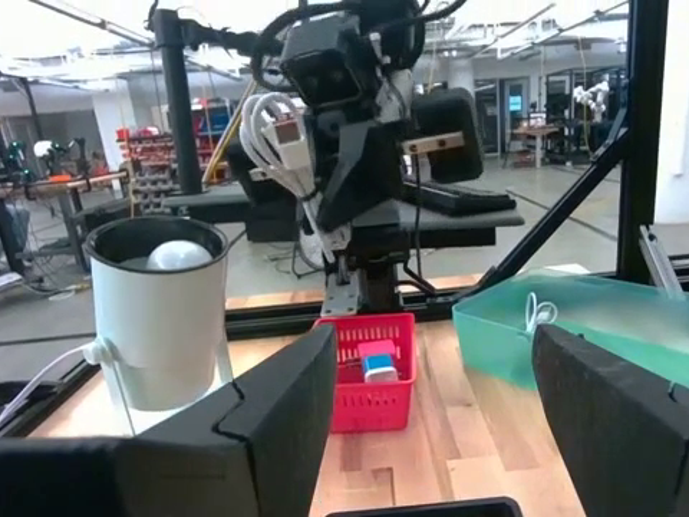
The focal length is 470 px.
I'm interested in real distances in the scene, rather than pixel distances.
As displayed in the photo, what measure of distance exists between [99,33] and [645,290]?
16.063ft

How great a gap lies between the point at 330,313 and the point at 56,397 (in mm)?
316

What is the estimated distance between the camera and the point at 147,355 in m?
0.39

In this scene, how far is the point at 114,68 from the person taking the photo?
171.87 inches

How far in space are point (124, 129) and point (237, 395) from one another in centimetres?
490.1

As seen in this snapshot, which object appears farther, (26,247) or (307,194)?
(26,247)

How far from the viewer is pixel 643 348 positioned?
19.05 inches

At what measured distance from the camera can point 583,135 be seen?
13.958 ft

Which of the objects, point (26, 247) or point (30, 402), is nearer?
point (30, 402)

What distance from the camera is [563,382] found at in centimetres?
8.6

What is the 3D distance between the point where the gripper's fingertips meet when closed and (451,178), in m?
0.23

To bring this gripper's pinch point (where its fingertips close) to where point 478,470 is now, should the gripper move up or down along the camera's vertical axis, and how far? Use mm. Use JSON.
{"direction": "down", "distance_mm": 146}

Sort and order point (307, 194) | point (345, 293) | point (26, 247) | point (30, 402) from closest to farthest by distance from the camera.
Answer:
point (307, 194)
point (30, 402)
point (345, 293)
point (26, 247)

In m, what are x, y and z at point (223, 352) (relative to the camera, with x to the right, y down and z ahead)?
(-0.121, 0.095, 0.484)

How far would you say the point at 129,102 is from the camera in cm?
441.3

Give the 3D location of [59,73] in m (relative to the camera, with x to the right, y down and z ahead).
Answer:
(-2.460, -1.605, 4.314)

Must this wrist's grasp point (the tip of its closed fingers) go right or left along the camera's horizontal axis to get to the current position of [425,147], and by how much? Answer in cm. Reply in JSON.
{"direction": "right", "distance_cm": 3.2}

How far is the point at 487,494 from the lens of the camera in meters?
0.33

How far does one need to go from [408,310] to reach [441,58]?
4.00 meters

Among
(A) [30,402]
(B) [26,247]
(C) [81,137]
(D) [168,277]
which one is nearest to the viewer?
(D) [168,277]

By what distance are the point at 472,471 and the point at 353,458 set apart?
0.324 ft

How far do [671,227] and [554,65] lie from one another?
6.053 feet

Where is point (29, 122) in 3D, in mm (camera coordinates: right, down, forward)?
(-2699, -1170, 4303)

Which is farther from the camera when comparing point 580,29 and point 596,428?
point 580,29

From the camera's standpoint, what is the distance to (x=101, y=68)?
4358 millimetres

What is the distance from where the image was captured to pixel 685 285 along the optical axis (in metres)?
0.60

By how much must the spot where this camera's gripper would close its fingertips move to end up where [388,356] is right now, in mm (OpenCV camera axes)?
(24, 82, 372)
